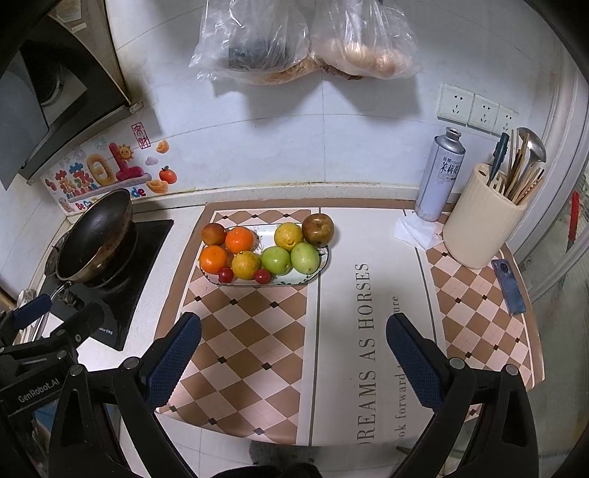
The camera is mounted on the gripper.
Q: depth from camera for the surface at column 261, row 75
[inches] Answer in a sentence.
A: I'd say 12.3 inches.
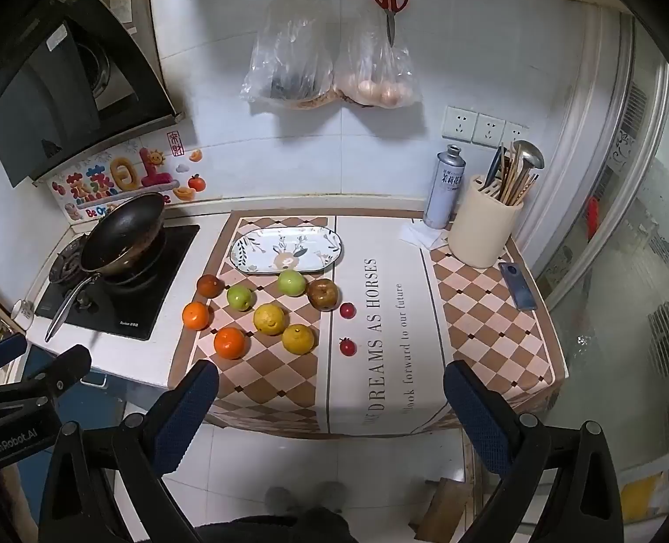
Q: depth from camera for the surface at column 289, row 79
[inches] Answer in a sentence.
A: I'd say 16.6 inches.
